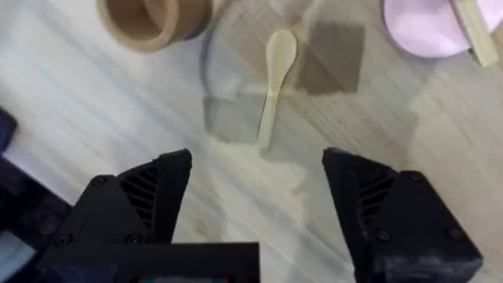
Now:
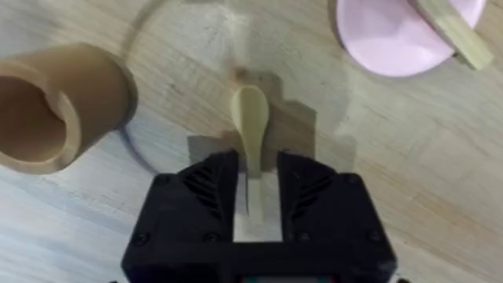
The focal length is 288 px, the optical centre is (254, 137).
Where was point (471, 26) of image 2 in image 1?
[490, 29]
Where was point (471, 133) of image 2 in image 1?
[464, 121]
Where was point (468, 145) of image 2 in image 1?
[459, 131]
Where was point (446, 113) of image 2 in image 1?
[449, 99]
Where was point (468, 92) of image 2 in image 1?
[472, 86]
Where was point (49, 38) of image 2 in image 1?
out of view
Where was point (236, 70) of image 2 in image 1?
[293, 16]
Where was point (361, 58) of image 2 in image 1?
[394, 32]
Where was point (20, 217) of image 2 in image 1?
[91, 91]
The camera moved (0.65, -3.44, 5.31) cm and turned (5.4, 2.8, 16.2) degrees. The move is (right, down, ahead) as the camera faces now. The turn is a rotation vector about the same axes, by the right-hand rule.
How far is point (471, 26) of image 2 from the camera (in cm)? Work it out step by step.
Match in image 1: (490, 29)
Lens distortion: small
With the camera's turn undone = (490, 29) rotated by (-5.4, -2.8, -16.2) degrees = (427, 7)
Disparity in x = 427 - 471 = -44 px
Pixels from centre = 427 - 254 = 173 px
Depth = (focal length * move right - pixels from centre * move ahead) / disparity = (288 * 0.65 - 173 * 5.31) / (-44) = (187.2 - 918.63) / (-44) = -731.43 / (-44) = 16.6 cm
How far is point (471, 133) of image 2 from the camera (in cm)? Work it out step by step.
Match in image 1: (464, 121)
Lens distortion: small
With the camera's turn undone = (464, 121) rotated by (-5.4, -2.8, -16.2) degrees = (433, 94)
Disparity in y = 94 - 133 = -39 px
Pixels from centre = 94 - 137 = -43 px
Depth = (focal length * move down - pixels from centre * move ahead) / disparity = (288 * (-3.44) - (-43) * 5.31) / (-39) = (-990.72 - (-228.33)) / (-39) = -762.39 / (-39) = 19.5 cm
